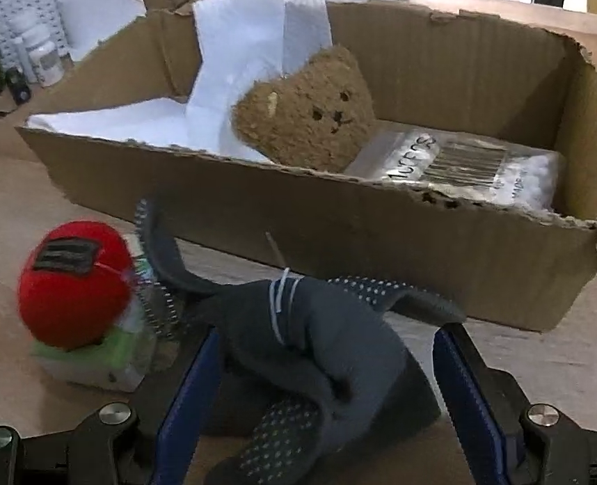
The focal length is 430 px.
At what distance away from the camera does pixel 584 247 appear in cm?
9.7

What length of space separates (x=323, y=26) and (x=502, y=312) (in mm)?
166

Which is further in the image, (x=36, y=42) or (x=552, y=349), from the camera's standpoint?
(x=36, y=42)

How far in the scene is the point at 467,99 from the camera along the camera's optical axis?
204 mm

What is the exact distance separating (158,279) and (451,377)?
109 millimetres

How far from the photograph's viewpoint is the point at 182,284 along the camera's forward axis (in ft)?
0.508

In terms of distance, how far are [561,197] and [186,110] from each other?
0.211m

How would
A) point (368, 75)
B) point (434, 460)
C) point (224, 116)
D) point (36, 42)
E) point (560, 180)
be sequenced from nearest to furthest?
point (434, 460) < point (560, 180) < point (224, 116) < point (368, 75) < point (36, 42)

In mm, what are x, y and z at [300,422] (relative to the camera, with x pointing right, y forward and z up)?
(0, 124, -55)

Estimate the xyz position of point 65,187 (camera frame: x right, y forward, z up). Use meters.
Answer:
(-0.133, 0.217, 0.029)

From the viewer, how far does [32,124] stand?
0.177 metres

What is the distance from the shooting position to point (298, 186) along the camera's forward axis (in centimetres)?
12.1

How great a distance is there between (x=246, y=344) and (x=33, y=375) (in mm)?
109

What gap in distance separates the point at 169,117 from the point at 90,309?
0.140 metres

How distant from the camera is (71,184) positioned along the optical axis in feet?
0.676

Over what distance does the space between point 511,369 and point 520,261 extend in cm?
4.9

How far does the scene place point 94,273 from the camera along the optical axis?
0.429 ft

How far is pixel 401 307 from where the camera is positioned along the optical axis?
157mm

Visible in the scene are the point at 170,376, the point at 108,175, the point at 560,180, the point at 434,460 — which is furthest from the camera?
the point at 108,175

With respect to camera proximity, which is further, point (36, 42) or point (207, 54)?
point (36, 42)

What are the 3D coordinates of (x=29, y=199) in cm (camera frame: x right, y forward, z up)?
(-18.1, 24.6, 2.6)

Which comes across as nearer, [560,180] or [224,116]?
[560,180]

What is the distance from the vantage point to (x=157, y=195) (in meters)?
0.167
